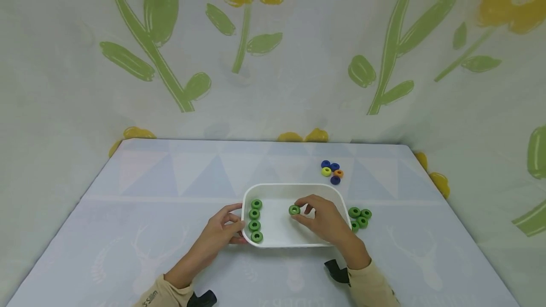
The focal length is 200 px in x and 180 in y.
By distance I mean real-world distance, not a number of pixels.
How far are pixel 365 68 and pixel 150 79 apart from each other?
57.4cm

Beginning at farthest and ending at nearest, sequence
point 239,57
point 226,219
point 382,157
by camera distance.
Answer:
point 382,157
point 239,57
point 226,219

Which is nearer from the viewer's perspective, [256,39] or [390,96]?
[256,39]

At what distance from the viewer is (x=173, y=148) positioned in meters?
0.645

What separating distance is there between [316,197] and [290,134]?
320 mm

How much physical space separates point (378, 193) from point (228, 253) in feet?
1.443

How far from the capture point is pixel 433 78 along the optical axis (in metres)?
0.581

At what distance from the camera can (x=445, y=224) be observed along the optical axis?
52.6 centimetres

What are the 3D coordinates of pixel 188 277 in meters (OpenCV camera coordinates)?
(-0.148, 0.237, 0.342)

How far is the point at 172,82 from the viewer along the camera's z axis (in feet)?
1.760

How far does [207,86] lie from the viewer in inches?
21.81

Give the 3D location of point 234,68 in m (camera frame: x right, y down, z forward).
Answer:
(-0.103, -0.243, 0.521)

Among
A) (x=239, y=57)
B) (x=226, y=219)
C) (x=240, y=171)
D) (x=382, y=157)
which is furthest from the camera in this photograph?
(x=382, y=157)

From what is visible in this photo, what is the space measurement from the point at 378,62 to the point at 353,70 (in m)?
0.066

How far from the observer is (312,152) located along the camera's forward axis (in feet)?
2.234

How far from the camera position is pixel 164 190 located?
537mm

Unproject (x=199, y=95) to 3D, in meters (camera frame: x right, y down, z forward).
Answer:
(-0.215, -0.184, 0.575)

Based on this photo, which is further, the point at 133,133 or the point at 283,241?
the point at 133,133

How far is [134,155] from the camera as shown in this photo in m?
0.612

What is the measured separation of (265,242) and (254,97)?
43.2 cm

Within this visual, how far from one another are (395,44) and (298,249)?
0.597 meters

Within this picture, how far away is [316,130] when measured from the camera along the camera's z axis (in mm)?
708
